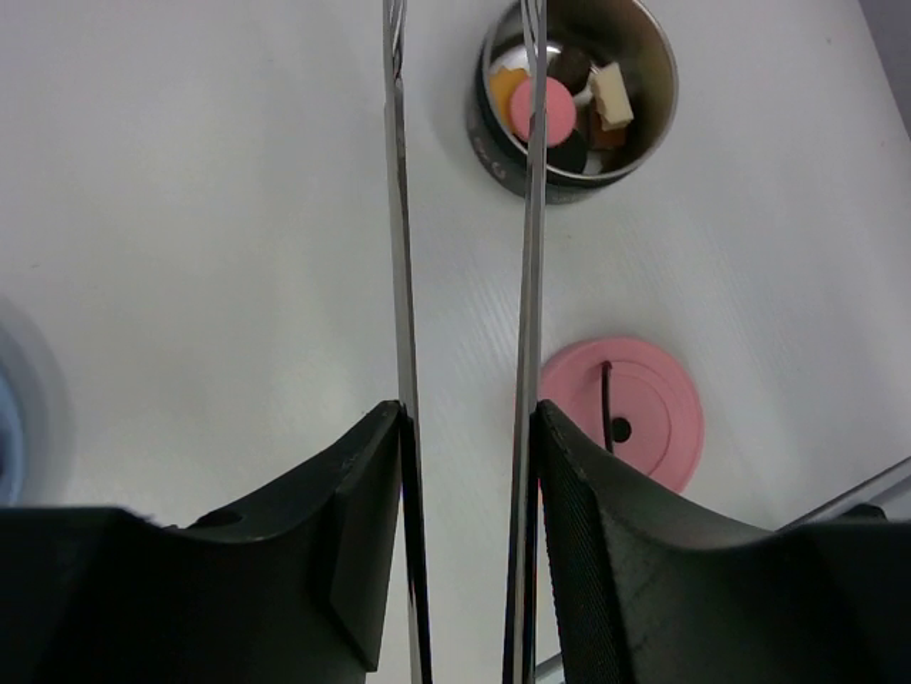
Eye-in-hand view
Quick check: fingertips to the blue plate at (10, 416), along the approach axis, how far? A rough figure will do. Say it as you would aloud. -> Eight centimetres.
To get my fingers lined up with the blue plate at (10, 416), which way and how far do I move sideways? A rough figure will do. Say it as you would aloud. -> Twenty-five centimetres to the left.
